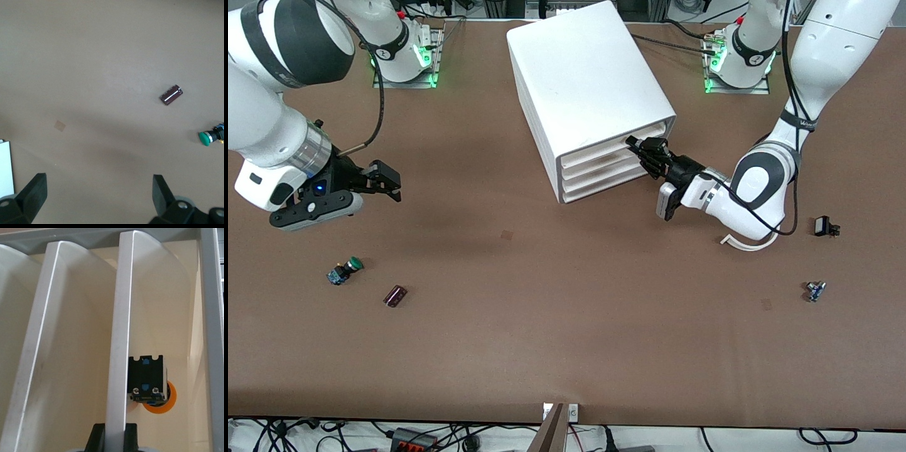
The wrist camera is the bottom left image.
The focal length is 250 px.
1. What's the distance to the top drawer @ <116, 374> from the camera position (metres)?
The top drawer @ <116, 374> sits about 0.154 metres away.
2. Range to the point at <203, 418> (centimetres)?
Close to 16.3 centimetres.
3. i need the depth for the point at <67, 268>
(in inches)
Roughly 9.0 inches from the viewpoint.
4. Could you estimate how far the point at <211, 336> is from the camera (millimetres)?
I'd estimate 153 millimetres.
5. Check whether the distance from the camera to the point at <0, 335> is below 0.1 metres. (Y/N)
N
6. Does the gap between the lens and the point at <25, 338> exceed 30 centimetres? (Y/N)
N
